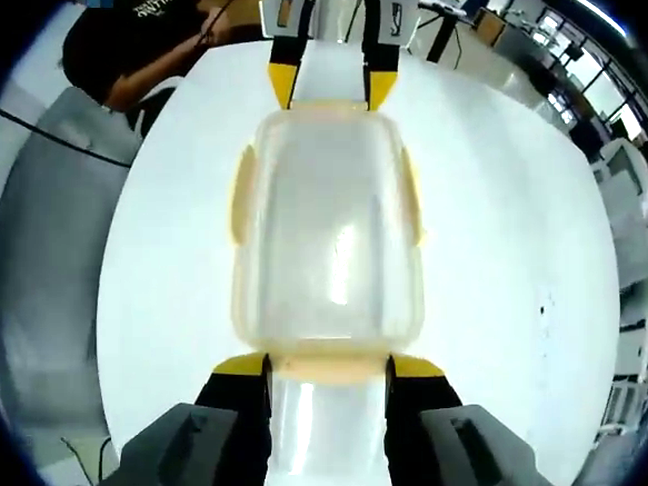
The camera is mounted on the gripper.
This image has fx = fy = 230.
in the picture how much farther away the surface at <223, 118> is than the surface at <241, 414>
approx. 0.204 meters
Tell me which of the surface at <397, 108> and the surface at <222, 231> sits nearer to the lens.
the surface at <222, 231>
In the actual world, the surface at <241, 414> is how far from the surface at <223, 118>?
approx. 0.321 meters
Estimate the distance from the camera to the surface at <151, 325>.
approx. 0.184 meters
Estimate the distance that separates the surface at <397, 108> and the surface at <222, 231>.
approx. 0.284 meters
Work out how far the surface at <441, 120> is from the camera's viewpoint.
approx. 0.292 meters
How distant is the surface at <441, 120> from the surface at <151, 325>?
approx. 0.461 meters
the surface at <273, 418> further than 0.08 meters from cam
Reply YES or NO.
YES
